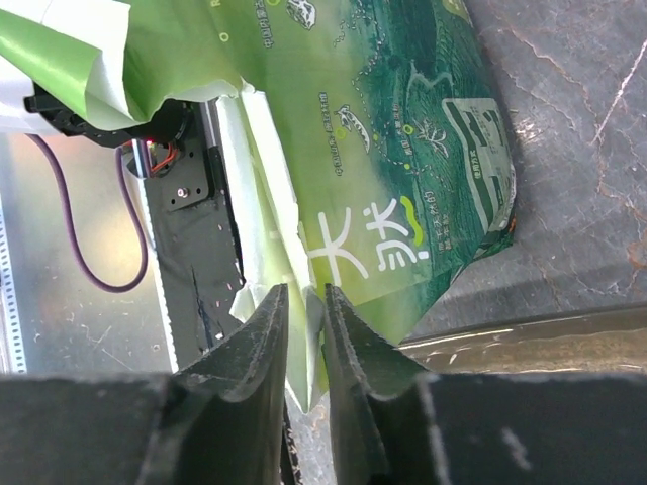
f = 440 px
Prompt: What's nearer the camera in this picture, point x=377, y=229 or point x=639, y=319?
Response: point x=377, y=229

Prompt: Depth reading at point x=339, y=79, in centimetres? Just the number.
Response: 18

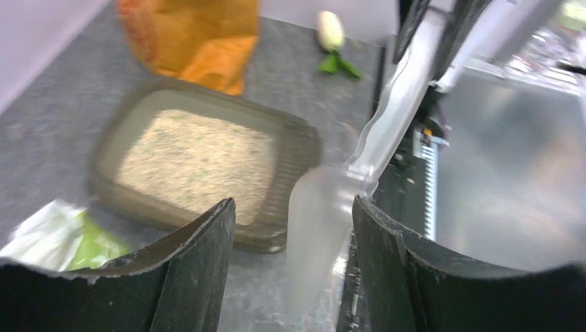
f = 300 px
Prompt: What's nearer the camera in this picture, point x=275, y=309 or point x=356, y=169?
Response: point x=356, y=169

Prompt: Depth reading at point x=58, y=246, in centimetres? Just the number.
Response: 25

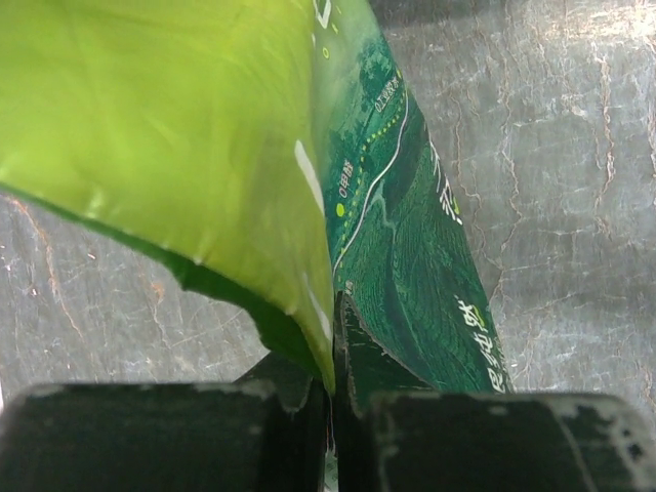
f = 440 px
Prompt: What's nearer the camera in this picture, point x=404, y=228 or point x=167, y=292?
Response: point x=404, y=228

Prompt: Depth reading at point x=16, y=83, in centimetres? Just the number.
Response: 6

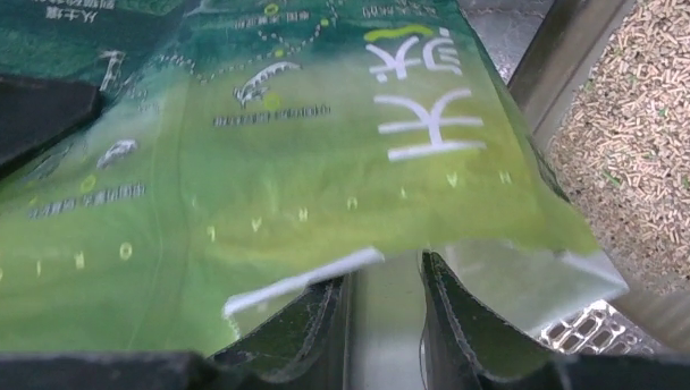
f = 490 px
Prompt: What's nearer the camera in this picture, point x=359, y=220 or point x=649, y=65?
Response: point x=359, y=220

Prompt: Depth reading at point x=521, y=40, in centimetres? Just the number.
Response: 30

